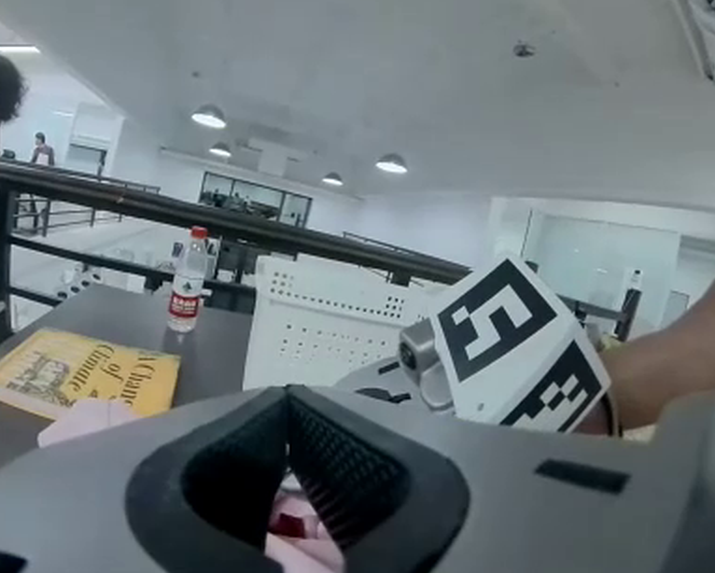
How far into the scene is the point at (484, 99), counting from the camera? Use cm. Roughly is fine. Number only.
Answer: 332
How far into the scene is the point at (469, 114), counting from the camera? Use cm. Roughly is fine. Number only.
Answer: 373
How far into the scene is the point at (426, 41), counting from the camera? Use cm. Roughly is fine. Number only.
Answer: 250
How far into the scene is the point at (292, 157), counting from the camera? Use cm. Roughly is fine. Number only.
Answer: 545
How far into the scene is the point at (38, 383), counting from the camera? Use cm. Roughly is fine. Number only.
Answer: 19
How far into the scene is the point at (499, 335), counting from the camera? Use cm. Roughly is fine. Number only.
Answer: 13
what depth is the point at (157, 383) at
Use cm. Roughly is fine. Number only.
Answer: 31
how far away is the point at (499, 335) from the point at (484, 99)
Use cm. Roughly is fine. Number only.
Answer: 437
